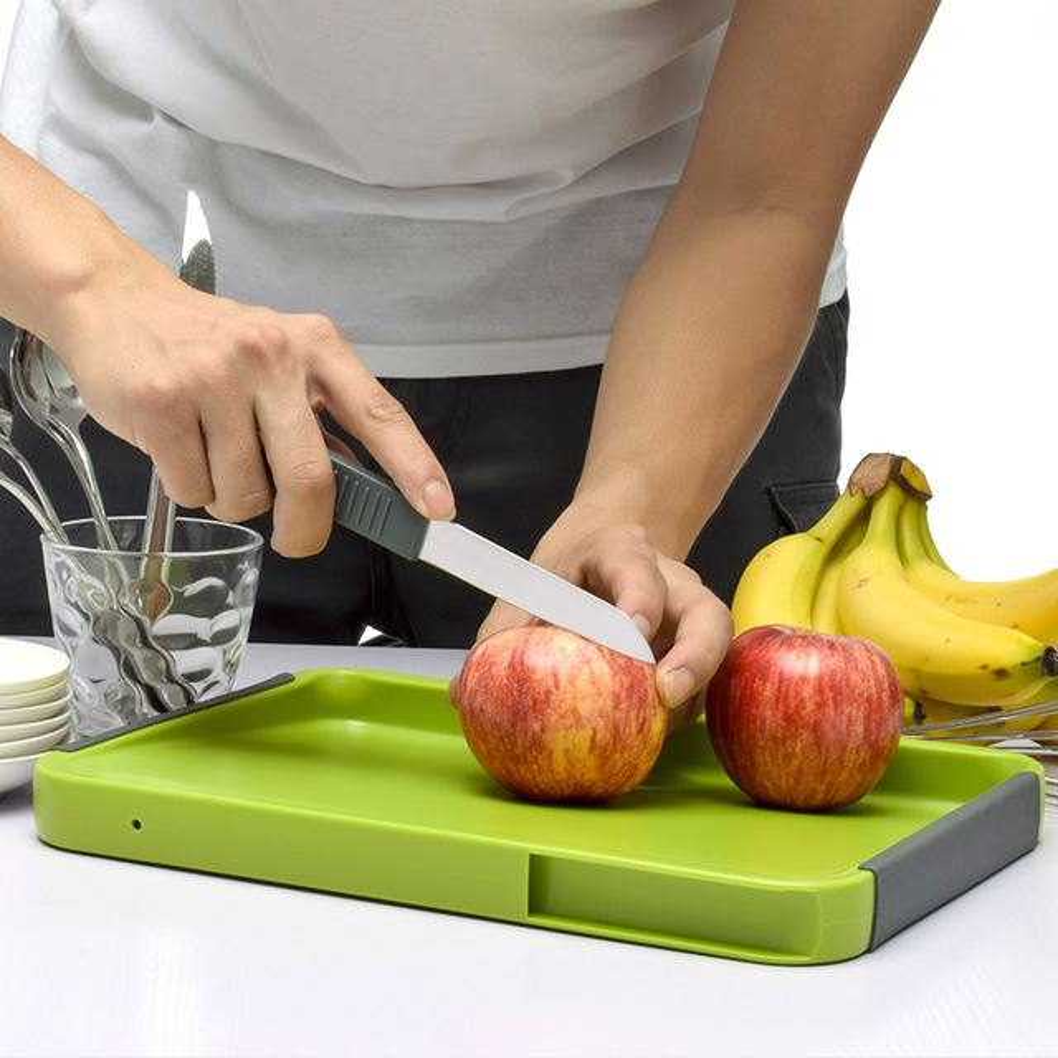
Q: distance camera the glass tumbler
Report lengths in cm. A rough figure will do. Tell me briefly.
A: About 92 cm.
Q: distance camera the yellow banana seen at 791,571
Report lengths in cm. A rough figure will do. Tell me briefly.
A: About 110 cm.
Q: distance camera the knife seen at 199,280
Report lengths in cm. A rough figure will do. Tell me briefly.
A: About 93 cm.
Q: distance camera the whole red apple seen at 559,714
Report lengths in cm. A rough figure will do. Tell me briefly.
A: About 84 cm.
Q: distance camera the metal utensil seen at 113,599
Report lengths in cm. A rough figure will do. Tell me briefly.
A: About 91 cm.
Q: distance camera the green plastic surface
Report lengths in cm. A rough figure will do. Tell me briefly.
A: About 78 cm.
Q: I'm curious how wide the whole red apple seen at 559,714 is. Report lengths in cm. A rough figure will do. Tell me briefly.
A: Probably around 8 cm.
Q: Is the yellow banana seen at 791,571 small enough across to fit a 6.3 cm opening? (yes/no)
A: yes
